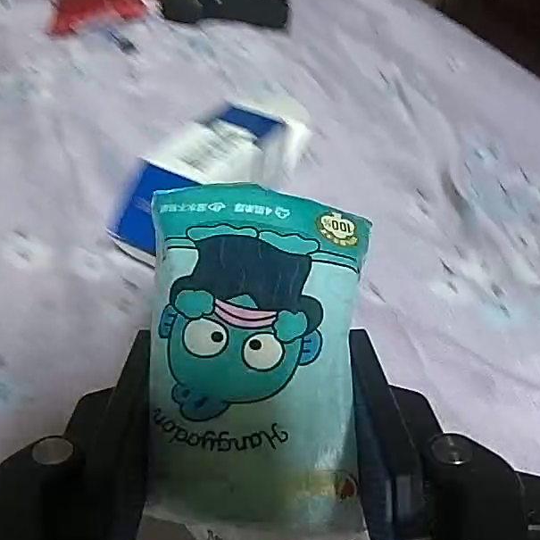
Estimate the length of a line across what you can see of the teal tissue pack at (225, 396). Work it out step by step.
Real size: about 3.8 cm
Endpoints: (150, 395), (352, 400)
Size in pixels = sqrt((352 - 150)^2 + (400 - 395)^2) = 202 px
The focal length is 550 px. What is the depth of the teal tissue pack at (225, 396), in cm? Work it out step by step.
Depth = focal length * real size / size in pixels = 550 * 3.8 / 202 = 10.3 cm
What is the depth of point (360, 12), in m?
0.506
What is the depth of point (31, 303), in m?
0.209
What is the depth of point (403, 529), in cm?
6.8
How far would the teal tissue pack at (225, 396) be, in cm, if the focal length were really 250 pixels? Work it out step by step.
Depth = focal length * real size / size in pixels = 250 * 3.8 / 202 = 4.7 cm
